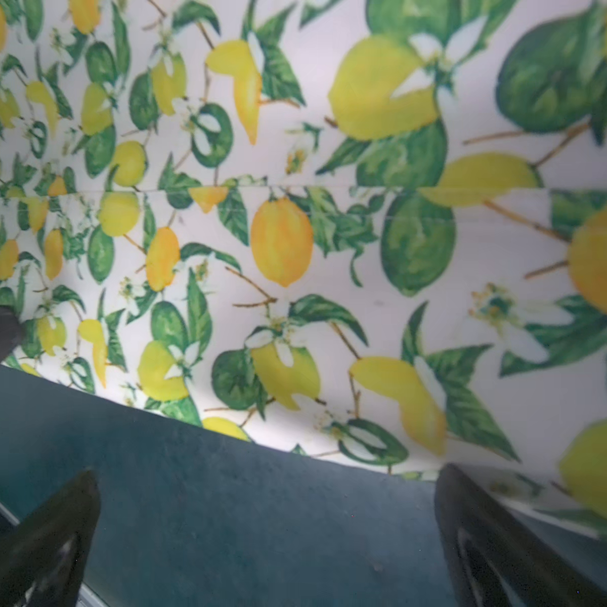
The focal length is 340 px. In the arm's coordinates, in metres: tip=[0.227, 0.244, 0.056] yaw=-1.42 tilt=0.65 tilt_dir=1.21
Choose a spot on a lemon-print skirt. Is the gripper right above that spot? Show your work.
Lemon-print skirt: at (361, 232)
Where the gripper would land: (309, 431)
Error right in the picture ≈ 0.015 m
Error up in the picture ≈ 0.065 m
Picture right, in the arm's axes = (cos(yaw), sin(yaw)) = (cos(-1.42), sin(-1.42)) = (0.150, -0.989)
Picture up, in the arm's axes = (-sin(yaw), cos(yaw)) = (0.989, 0.150)
Move = error right · picture right + error up · picture up = 0.015 · (0.150, -0.989) + 0.065 · (0.989, 0.150) = (0.067, -0.005) m
Goal = tip + move = (0.227, 0.244) + (0.067, -0.005) = (0.294, 0.239) m
Distance to move = √(0.067² + (-0.005)²) = 0.067 m
Lined up (within 0.02 m)? 0.067 ≥ 0.02, so no
